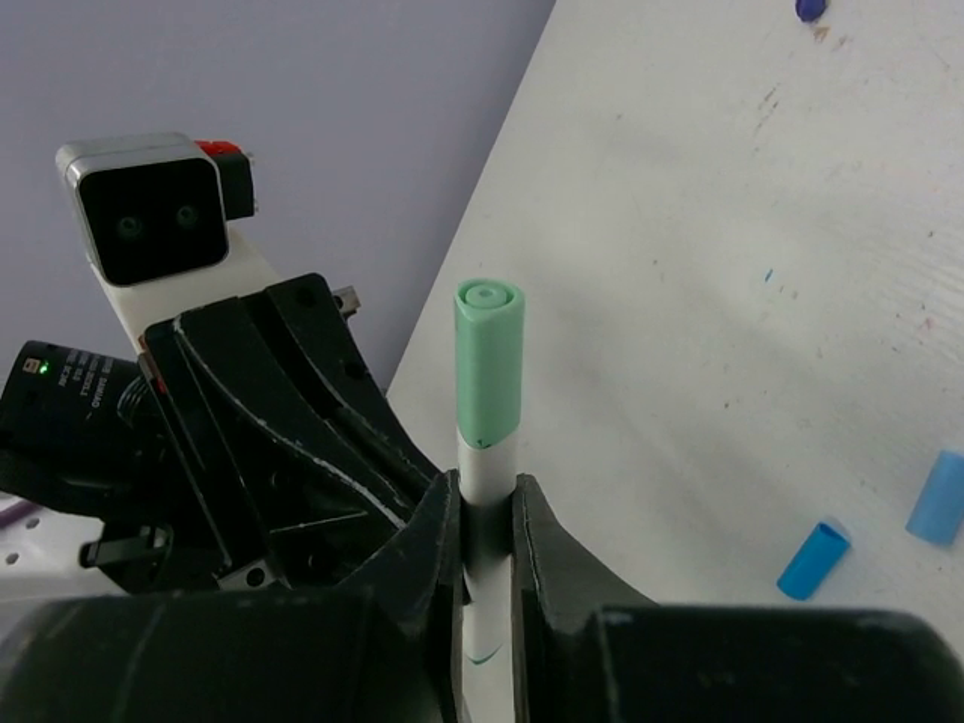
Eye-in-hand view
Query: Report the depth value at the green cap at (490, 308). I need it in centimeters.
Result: About 9.7cm from the camera.
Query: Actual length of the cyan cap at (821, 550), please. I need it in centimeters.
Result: Roughly 3.3cm at its longest.
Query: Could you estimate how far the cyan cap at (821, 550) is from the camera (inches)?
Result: I'd say 8.8in.
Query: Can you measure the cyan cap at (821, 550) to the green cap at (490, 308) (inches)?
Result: About 7.7in apart.
